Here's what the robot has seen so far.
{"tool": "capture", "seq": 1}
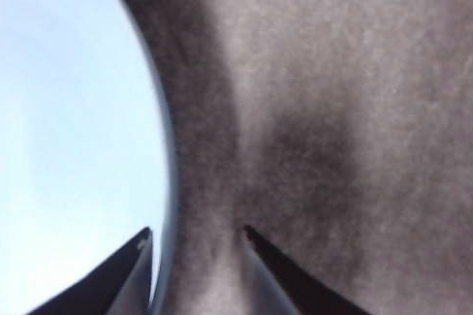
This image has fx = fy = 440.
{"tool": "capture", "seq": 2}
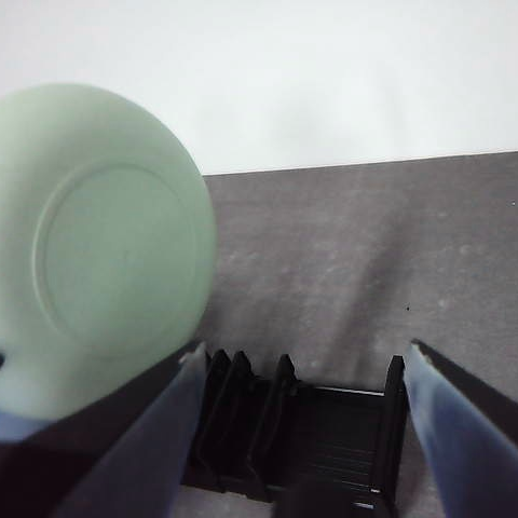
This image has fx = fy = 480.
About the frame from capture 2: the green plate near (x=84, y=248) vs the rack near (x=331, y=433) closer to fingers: The green plate
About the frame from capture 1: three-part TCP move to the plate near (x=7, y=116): 77 mm left; 22 mm up; 55 mm forward
